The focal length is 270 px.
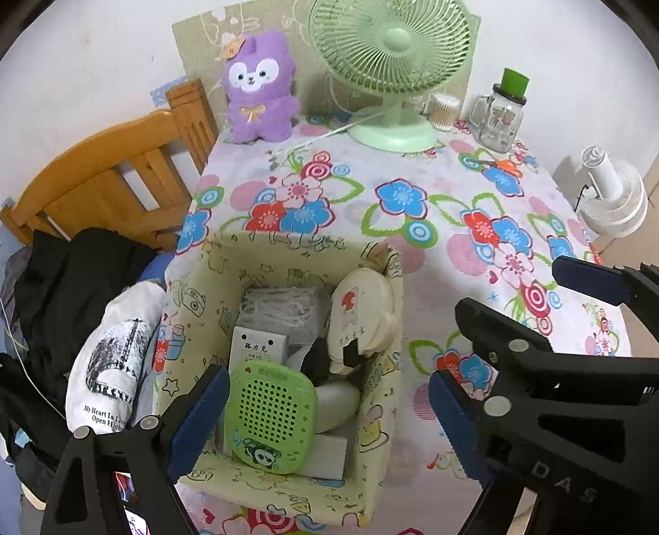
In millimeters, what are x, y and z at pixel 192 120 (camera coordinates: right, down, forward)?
(-275, -309, 438)

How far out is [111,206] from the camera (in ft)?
1.90

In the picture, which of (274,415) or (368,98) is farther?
(368,98)

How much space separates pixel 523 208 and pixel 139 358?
0.73 meters

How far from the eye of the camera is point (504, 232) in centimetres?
33.2

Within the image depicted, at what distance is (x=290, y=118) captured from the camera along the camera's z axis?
0.44 m

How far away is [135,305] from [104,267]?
10.21 inches

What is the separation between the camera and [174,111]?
0.41 metres

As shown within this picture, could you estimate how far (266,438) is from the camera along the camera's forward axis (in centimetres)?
16.8

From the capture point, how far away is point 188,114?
42.3 cm

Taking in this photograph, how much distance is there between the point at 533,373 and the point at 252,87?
50.5cm

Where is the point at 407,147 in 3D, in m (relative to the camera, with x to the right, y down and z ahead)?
(0.135, -0.214, 0.426)

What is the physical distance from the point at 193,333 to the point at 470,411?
0.18 metres

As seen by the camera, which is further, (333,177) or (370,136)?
(370,136)

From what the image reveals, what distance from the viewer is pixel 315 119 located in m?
0.51

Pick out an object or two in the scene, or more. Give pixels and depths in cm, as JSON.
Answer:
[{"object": "fabric box", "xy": [382, 421], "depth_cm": 13.7}]

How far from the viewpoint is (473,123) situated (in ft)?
1.52
